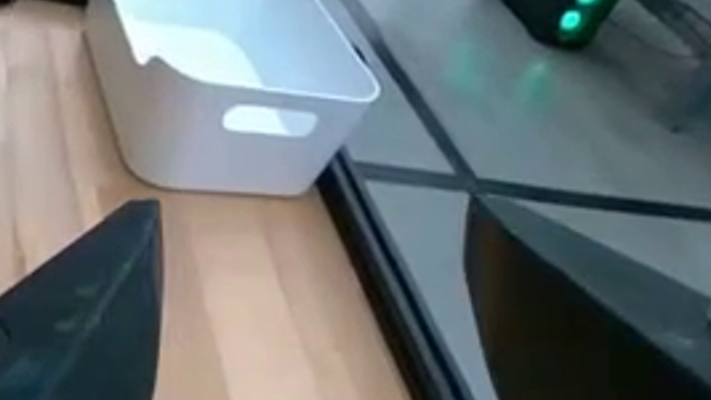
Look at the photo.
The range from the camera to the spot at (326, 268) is 49.8 centimetres.
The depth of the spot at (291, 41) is 58.5 centimetres.
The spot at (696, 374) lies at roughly 7.0 centimetres from the camera.
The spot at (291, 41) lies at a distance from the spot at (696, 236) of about 246.9 centimetres.
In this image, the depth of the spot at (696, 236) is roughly 281.0 centimetres.
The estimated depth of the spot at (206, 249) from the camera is 46.5 centimetres.
